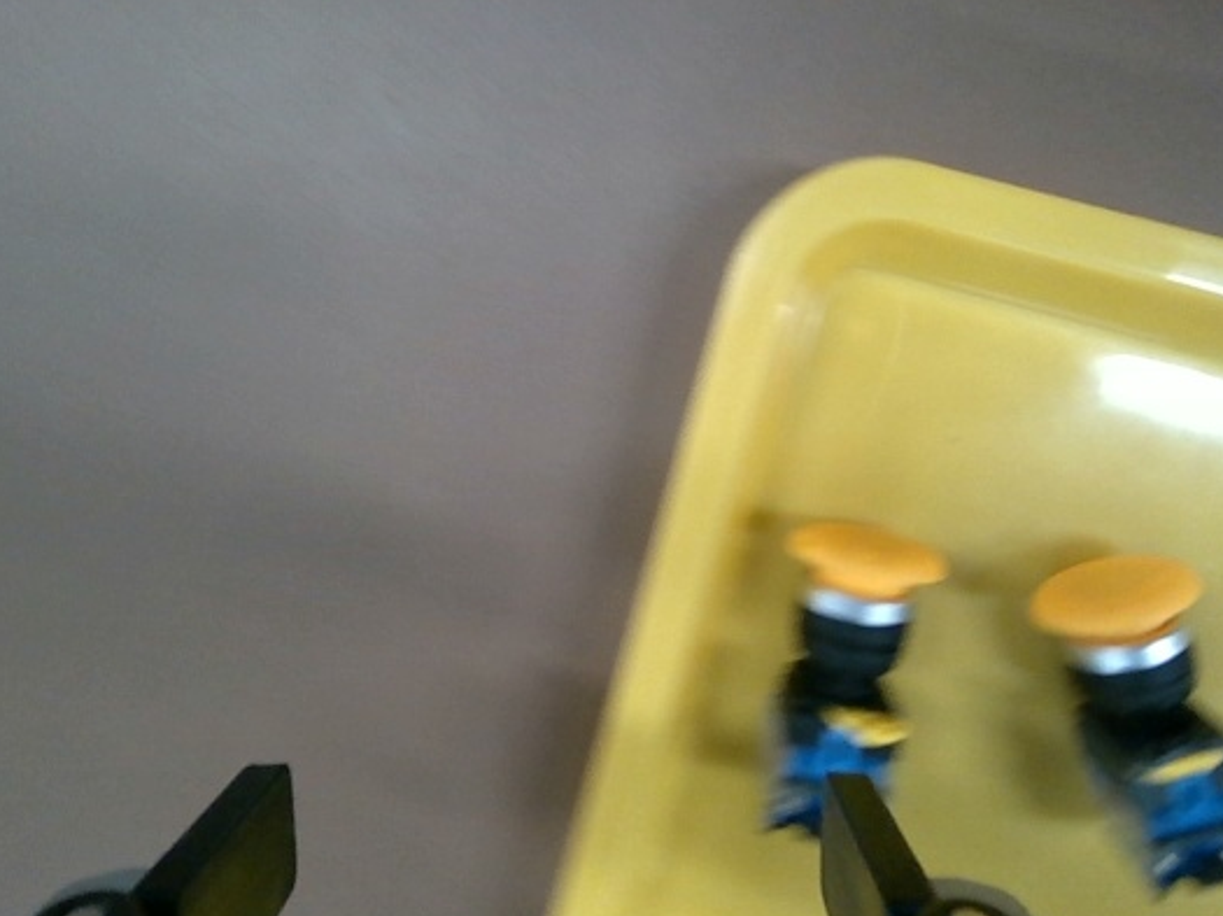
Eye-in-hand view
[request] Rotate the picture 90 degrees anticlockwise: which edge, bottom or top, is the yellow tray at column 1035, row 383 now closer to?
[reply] Top
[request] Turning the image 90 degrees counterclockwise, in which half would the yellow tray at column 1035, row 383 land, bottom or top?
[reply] Top
